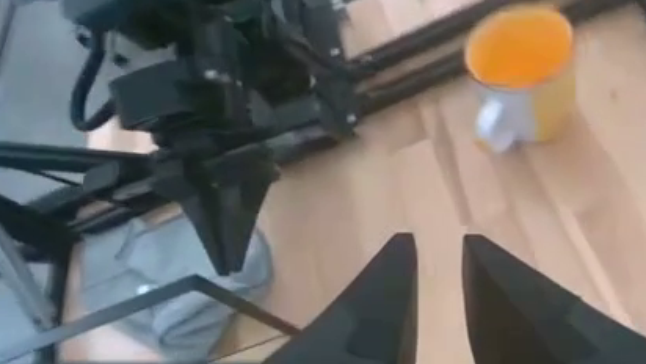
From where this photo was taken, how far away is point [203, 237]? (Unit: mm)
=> 351
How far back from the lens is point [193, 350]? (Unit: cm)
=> 48.9
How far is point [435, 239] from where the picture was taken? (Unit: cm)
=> 45.3
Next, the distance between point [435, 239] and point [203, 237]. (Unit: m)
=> 0.209
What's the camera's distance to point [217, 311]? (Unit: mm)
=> 494
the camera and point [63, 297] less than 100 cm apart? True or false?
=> true
